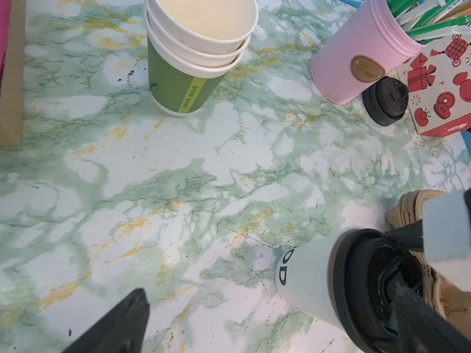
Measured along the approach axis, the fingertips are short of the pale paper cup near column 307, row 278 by 10.1 cm.
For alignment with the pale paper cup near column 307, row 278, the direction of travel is right.
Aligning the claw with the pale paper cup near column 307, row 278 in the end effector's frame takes 4.0 cm to the right and 11.2 cm down.
